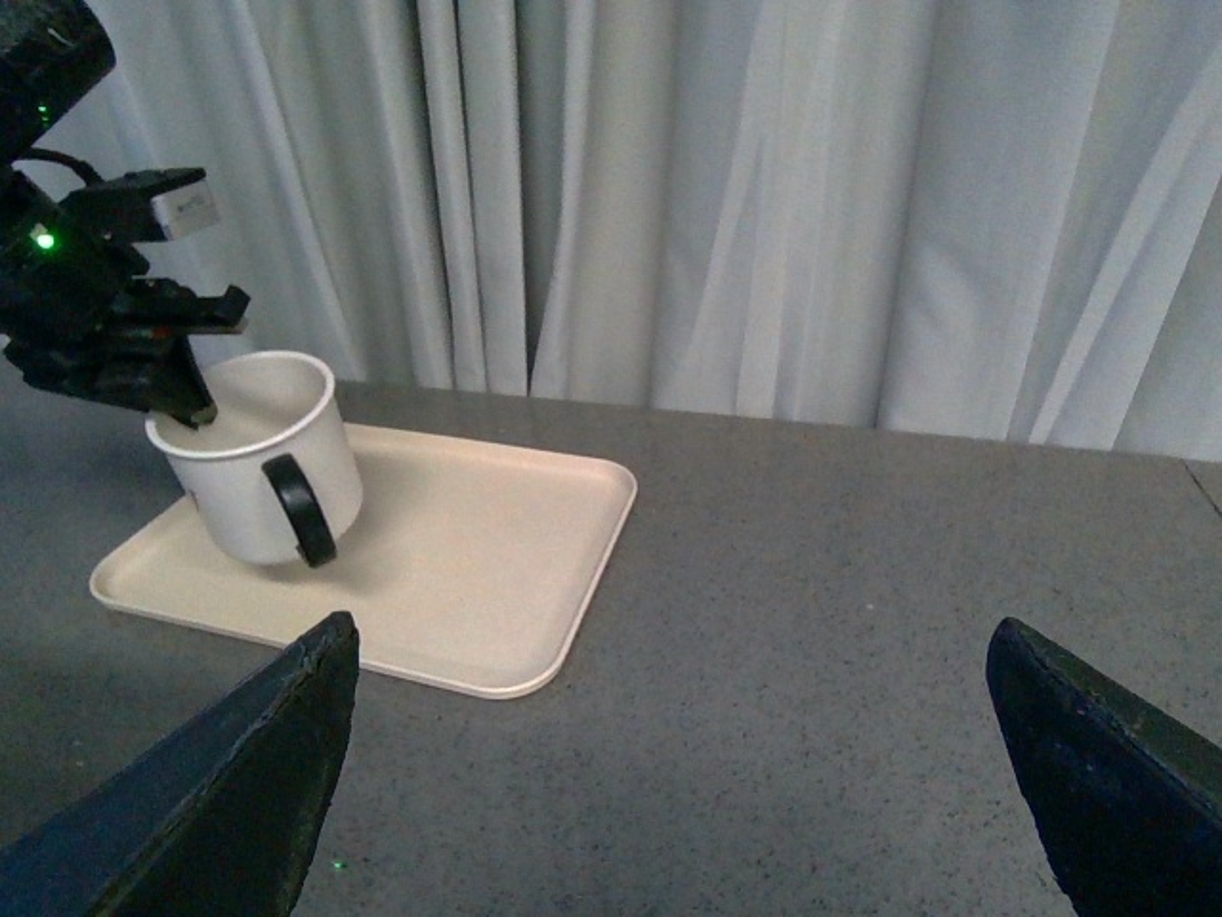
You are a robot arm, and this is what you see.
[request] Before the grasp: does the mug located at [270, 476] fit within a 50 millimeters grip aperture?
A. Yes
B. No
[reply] B. No
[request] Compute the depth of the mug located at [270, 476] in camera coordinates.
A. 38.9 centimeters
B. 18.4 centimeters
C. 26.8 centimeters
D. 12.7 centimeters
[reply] A. 38.9 centimeters
